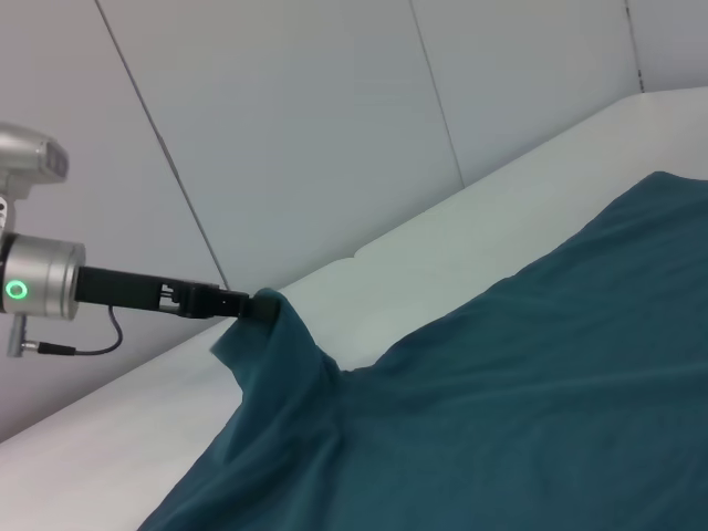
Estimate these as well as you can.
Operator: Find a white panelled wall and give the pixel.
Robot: [332, 133]
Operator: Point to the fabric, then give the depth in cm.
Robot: [498, 387], 47.3 centimetres
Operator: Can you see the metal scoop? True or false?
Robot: false
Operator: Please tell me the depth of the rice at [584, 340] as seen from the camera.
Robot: no rice in view
